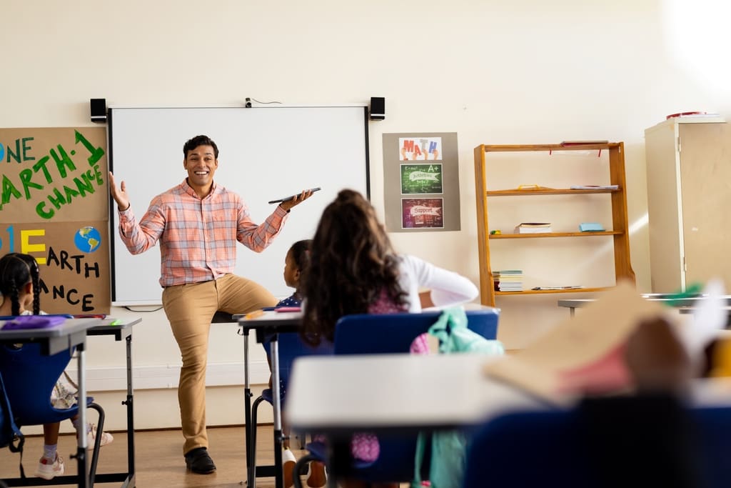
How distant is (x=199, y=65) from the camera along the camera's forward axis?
15.3ft

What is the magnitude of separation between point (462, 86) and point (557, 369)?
415 cm

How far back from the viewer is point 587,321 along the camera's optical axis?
3.06 ft

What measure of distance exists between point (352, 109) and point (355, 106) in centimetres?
3

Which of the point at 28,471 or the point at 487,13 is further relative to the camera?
the point at 487,13

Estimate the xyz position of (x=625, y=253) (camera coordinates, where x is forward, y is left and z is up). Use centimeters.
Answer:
(470, -170, -6)

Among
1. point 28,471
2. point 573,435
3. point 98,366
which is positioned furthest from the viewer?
point 98,366

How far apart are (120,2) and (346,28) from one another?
1.48 meters

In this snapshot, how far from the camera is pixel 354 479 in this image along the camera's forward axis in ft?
5.66

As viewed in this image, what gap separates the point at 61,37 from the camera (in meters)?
4.61

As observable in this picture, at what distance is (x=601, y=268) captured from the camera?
4.85 m

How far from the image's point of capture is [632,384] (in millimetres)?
597

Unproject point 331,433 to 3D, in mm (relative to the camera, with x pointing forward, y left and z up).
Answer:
(727, 34, -191)

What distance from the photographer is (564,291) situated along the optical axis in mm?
4637

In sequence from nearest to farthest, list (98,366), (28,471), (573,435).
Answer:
(573,435) → (28,471) → (98,366)

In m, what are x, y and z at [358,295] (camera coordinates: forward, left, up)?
(1.81, 0.02, -0.13)

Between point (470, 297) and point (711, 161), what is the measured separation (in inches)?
127

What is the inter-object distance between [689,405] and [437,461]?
0.97 meters

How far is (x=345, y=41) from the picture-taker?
4773mm

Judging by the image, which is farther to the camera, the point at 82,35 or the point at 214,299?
the point at 82,35

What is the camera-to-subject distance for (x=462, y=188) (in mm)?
4789

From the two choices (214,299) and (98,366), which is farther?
(98,366)

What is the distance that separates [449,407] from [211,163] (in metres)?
3.25
